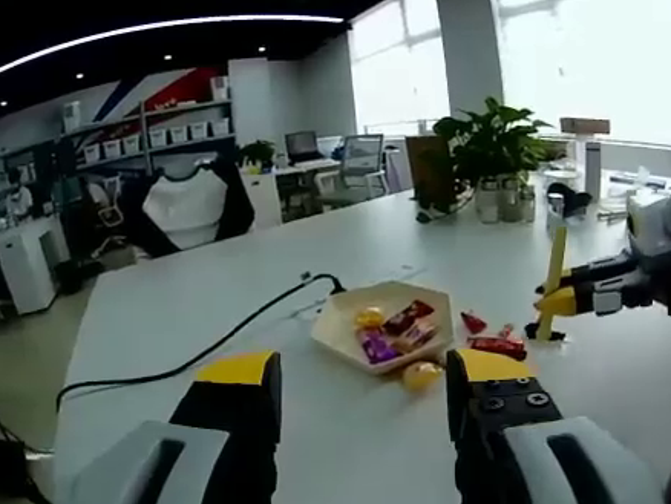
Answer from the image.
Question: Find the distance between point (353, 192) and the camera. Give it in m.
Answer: Approx. 2.847 m

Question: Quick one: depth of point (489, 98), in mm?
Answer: Approx. 852 mm

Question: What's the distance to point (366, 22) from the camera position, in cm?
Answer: Approx. 331.8 cm

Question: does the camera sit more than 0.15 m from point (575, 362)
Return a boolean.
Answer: True

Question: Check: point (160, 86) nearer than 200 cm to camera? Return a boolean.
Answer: False

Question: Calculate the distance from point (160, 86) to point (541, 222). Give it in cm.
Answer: Approx. 525.2 cm

